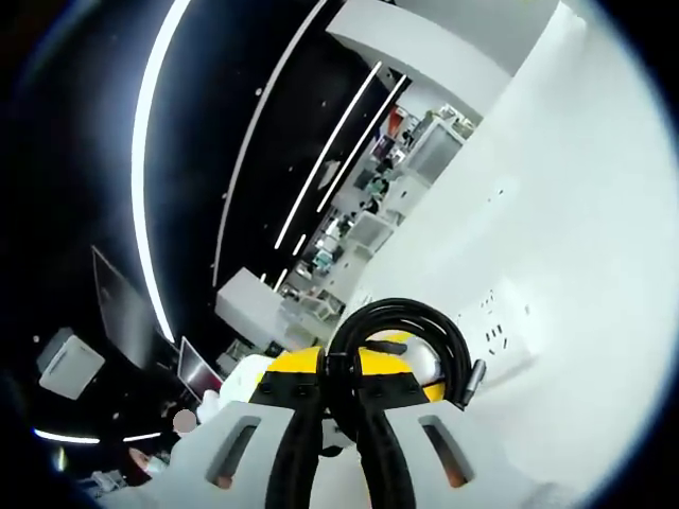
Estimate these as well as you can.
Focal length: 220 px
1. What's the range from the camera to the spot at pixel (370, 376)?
0.08m
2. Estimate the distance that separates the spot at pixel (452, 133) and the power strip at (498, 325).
1.41m
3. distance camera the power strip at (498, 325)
0.14m
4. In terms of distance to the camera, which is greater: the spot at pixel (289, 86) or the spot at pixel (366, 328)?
the spot at pixel (289, 86)
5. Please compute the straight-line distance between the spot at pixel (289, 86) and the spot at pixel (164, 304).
3.98m
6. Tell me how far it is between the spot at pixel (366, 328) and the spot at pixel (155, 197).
2.83m
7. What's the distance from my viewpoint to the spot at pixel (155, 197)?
1.88m
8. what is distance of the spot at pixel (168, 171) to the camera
1.85m
